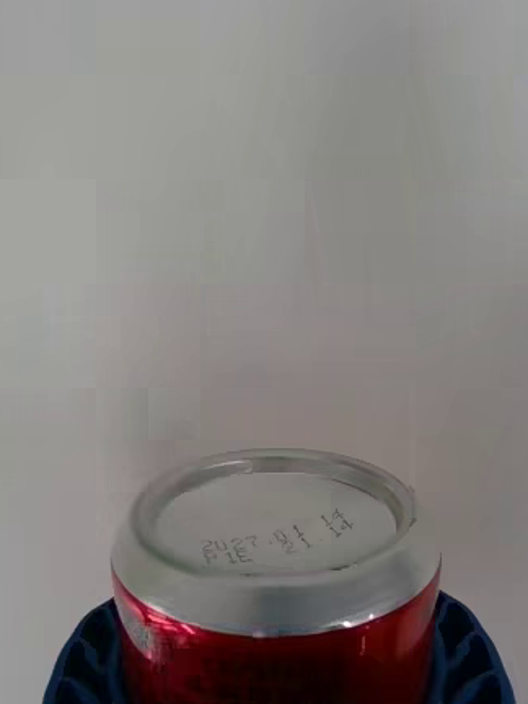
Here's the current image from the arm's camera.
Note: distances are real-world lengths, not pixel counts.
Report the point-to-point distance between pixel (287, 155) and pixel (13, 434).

114 millimeters

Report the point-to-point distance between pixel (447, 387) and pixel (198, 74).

112 millimeters

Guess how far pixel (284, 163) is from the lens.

181 millimeters

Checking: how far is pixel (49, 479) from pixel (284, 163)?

114 millimeters

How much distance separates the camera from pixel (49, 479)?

190 millimeters

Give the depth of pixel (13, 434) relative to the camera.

193 millimeters

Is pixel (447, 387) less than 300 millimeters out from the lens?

yes

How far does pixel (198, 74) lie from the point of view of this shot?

187 millimeters

